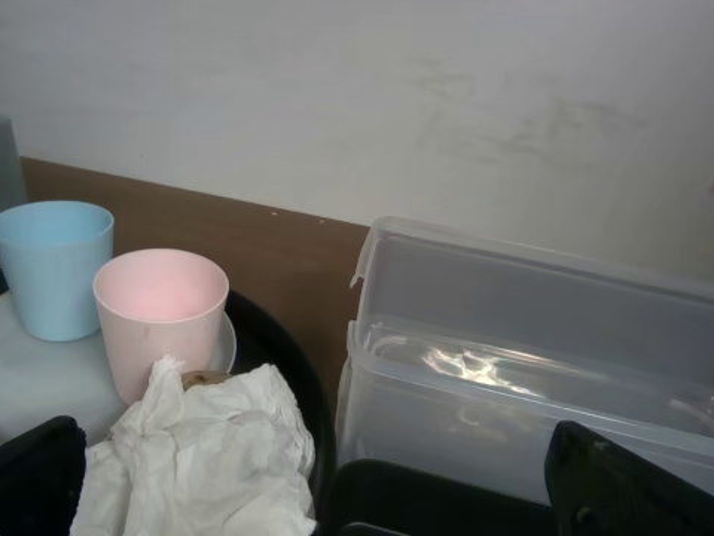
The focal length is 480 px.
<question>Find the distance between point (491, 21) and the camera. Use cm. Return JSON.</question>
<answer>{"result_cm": 51.4}</answer>
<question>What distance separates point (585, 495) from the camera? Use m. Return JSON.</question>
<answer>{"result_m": 0.086}</answer>
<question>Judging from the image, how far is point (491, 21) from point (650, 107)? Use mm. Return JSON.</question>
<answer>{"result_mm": 194}</answer>
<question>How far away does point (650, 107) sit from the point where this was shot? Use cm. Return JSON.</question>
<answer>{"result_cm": 54.0}</answer>
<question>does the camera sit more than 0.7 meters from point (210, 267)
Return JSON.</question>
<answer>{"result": false}</answer>
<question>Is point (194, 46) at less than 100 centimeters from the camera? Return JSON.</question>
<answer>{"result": true}</answer>
